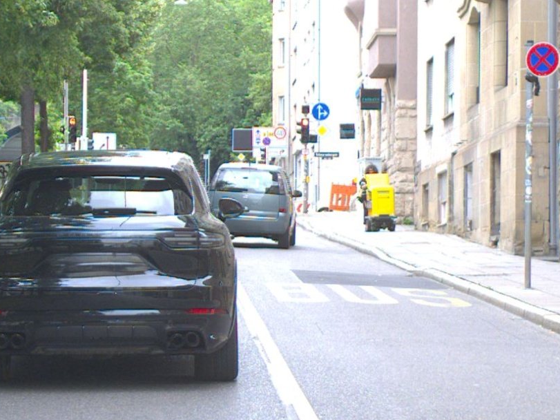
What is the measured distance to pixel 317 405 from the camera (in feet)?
51.6

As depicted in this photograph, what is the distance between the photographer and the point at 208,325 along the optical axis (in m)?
15.7

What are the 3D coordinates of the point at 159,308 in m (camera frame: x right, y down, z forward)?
(-0.80, 0.65, 15.73)

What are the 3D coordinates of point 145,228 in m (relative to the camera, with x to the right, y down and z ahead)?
(-0.90, 0.12, 15.72)

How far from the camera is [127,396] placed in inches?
636

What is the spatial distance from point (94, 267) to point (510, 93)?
30717mm

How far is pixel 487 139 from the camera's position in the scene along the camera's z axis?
1931 inches

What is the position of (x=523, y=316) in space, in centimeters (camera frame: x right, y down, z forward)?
(257, 112, 2510)

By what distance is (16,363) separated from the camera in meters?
16.2

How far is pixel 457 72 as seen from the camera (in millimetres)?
54297

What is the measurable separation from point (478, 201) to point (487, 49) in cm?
320

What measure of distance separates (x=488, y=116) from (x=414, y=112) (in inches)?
642

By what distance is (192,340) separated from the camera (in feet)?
52.9

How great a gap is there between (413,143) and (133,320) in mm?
49634

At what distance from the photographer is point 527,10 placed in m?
43.6

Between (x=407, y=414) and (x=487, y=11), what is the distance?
116ft

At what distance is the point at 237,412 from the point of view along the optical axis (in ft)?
50.4
